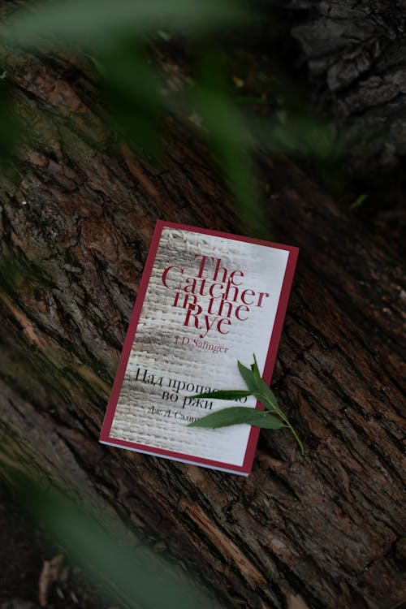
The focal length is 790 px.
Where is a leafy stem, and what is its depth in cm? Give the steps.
Pixel: (248, 412)
Opposite edges: (192, 396), (287, 416)
Apparent span = √((287 − 192)² + (416 − 396)²) = 97 px
Real span ≈ 7.4 cm
Distance from the camera = focal length × real span / apparent span = 790 × 7.4 / 97 = 60.3 cm
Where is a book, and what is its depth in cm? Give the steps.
Pixel: (197, 343)
Opposite edges: (161, 455), (234, 235)
Apparent span = √((234 − 161)² + (455 − 235)²) = 232 px
Real span ≈ 18.2 cm
Distance from the camera = focal length × real span / apparent span = 790 × 18.2 / 232 = 62.0 cm
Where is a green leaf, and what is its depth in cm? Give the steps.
Pixel: (239, 418)
Opposite edges: (187, 425), (281, 421)
Apparent span = √((281 − 187)² + (425 − 421)²) = 94 px
Real span ≈ 7.1 cm
Distance from the camera = focal length × real span / apparent span = 790 × 7.1 / 94 = 59.7 cm
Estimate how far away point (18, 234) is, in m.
0.63
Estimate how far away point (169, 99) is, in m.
0.73
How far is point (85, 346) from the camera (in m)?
0.63
